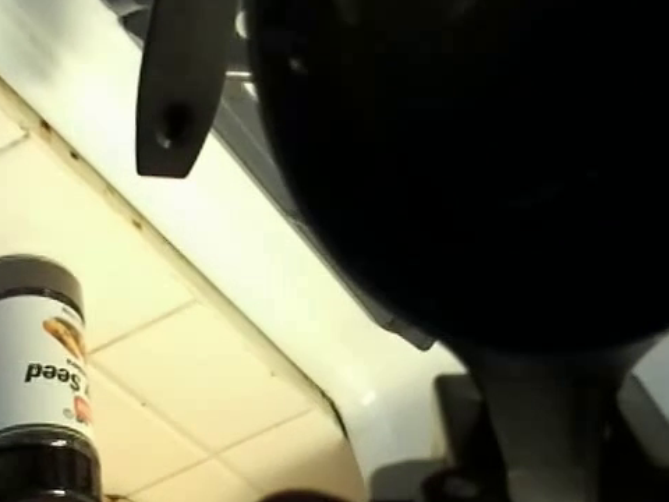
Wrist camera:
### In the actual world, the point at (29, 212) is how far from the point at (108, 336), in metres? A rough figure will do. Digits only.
0.08

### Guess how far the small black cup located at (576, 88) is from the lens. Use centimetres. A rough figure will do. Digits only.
17

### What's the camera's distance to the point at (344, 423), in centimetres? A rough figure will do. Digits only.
52

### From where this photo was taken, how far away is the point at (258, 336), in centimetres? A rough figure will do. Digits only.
49

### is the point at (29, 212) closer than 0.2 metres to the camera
no

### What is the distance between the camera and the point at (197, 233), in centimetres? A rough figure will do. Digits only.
43

